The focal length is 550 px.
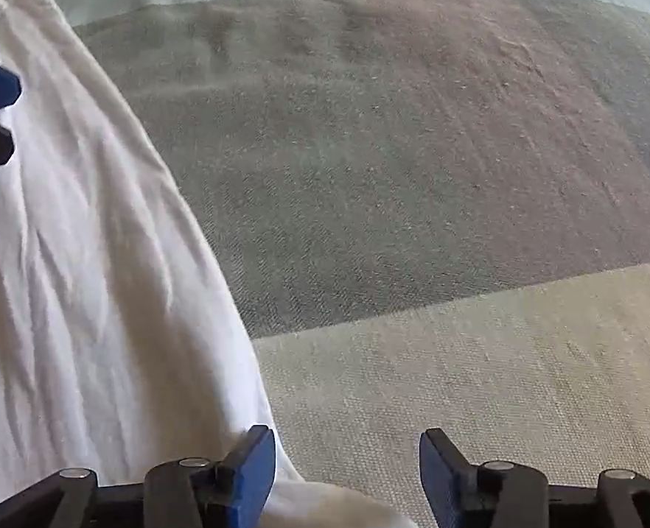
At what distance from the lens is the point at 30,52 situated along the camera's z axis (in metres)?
0.278

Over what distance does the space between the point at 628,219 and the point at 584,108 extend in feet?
0.271

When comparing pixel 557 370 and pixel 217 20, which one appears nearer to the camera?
pixel 557 370

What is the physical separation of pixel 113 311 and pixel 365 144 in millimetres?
133

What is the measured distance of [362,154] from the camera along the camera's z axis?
0.805 feet

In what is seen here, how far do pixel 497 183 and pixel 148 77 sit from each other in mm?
184

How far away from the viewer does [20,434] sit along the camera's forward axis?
160mm

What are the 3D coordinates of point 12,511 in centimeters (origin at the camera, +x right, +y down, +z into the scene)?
(-5.2, 3.9, 7.3)

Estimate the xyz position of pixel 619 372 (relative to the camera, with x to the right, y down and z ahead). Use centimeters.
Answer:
(11.7, 4.1, 19.3)

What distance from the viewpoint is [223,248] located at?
0.210 metres

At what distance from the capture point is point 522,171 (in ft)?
0.818

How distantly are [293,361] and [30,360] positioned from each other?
0.094 m

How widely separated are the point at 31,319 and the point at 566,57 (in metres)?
0.335

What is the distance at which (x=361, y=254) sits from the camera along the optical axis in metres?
0.213

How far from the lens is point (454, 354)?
0.192 meters

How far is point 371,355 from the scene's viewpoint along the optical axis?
0.190m

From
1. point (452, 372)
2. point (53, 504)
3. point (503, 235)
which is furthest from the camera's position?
point (503, 235)

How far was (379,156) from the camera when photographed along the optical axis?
0.246 meters

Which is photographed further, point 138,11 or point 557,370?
point 138,11

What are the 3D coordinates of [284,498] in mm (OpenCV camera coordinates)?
(-11, 60, 133)

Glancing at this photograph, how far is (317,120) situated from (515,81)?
0.124 m

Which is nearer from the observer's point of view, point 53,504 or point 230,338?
point 53,504

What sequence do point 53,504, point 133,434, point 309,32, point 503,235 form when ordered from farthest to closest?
point 309,32
point 503,235
point 133,434
point 53,504
